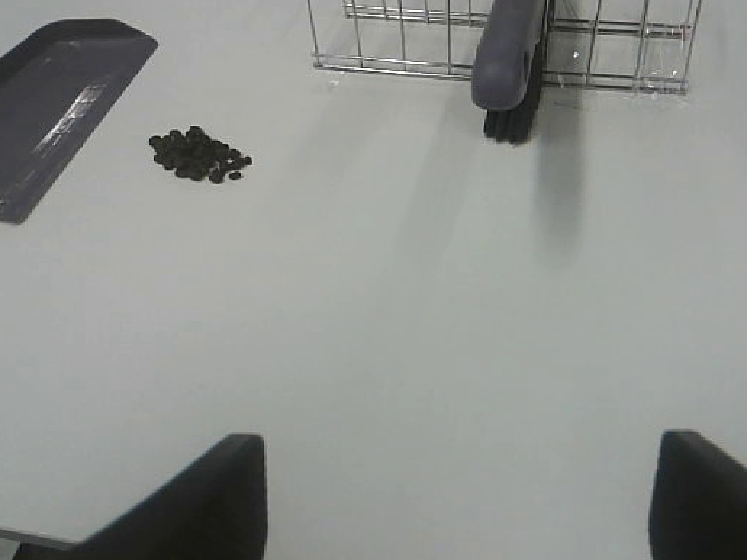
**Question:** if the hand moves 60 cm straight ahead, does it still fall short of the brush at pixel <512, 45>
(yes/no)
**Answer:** No

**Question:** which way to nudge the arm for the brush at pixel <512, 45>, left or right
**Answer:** Right

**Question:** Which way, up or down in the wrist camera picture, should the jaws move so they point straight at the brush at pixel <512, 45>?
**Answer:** Up

